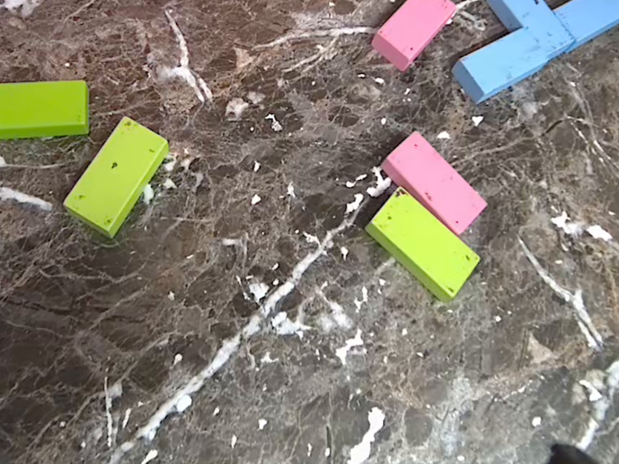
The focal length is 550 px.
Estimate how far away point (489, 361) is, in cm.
31.0
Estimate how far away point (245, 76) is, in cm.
36.2
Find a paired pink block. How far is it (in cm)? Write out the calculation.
Pixel: (419, 171)
Edges: (396, 147), (472, 222)
Apparent size = sqrt((472 - 396)^2 + (222 - 147)^2) = 107 px
Actual size: about 6.1 cm
Distance from the camera = focal length * actual size / apparent size = 550 * 6.1 / 107 = 31.4 cm
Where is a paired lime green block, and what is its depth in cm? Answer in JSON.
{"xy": [414, 235], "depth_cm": 31.7}
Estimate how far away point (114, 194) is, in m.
0.307
